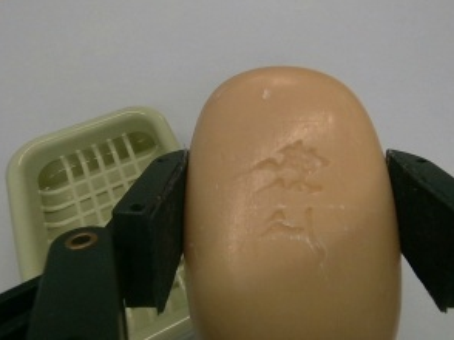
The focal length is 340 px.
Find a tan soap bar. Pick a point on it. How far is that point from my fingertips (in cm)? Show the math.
Where the fingertips would meet: pixel (280, 177), depth ≈ 11.4 cm
Tan soap bar: pixel (291, 243), depth ≈ 7.4 cm
Ahead = object depth − fingertip depth = 7.4 − 11.4 = -4.0 cm
Right of the fingertips ≈ -0.1 cm
Down from the fingertips ≈ 1.2 cm
Total distance = √(ahead² + right² + down²) = √((-4.0)² + (-0.1)² + 1.2²) = 4.2 cm
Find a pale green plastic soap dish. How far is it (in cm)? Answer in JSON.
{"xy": [77, 166], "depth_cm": 19.3}
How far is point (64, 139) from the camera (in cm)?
18.4
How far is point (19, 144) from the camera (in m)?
0.22
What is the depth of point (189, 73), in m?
0.25
